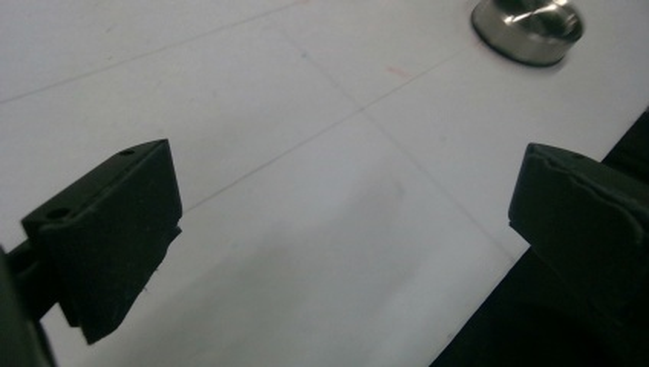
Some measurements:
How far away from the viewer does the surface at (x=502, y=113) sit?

approximately 201 millimeters

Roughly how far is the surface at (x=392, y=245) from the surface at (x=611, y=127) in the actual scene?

approximately 179 millimeters

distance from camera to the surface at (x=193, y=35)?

approximately 191 millimeters

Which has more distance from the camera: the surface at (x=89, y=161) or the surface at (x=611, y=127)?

the surface at (x=611, y=127)

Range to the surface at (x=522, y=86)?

approximately 217 millimeters

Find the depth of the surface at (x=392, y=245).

approximately 147 millimeters

